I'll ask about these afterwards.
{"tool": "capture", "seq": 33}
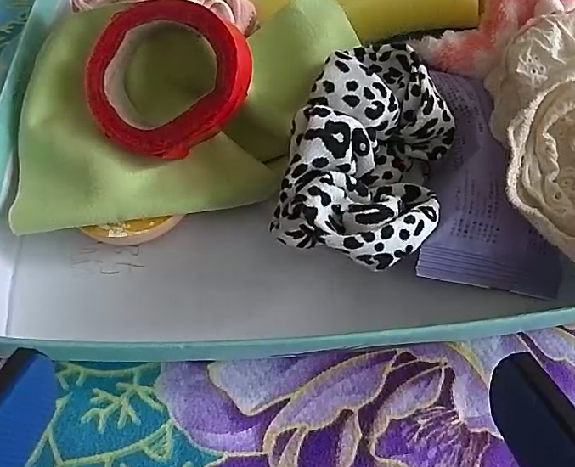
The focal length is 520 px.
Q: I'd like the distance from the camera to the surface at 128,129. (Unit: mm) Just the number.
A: 166
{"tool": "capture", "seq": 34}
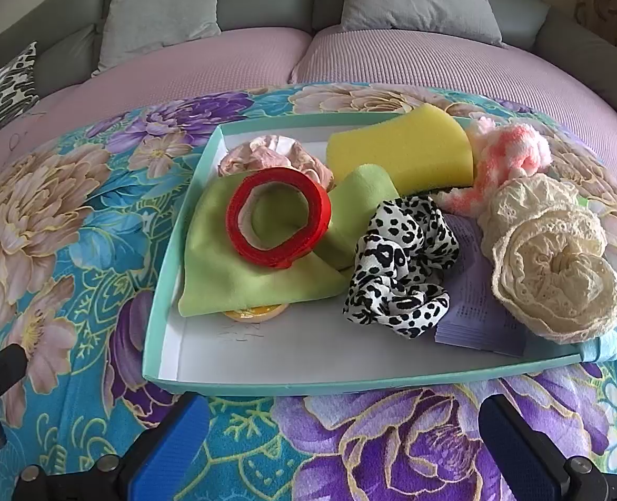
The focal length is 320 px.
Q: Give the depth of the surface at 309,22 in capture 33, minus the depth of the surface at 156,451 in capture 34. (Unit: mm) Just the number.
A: 113
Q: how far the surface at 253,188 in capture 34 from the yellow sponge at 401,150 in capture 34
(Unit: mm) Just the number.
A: 99
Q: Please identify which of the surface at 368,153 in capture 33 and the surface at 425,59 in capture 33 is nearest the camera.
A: surface at 368,153 in capture 33
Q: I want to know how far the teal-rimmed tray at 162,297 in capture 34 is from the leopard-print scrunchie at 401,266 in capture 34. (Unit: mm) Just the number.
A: 131
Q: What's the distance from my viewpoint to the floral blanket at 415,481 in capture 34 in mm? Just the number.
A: 117
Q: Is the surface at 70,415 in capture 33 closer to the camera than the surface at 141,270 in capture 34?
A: yes
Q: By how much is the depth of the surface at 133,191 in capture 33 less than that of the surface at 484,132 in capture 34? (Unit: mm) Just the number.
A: 28
